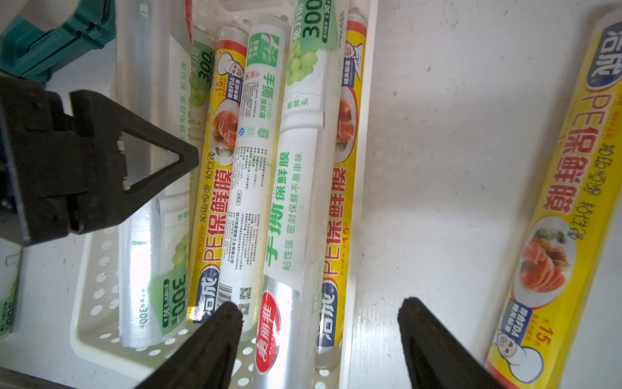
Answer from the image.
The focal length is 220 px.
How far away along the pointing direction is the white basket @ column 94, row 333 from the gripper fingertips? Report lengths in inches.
2.7
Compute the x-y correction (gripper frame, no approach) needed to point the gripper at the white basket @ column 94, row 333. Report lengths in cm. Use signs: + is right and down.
(-21.3, 12.1)
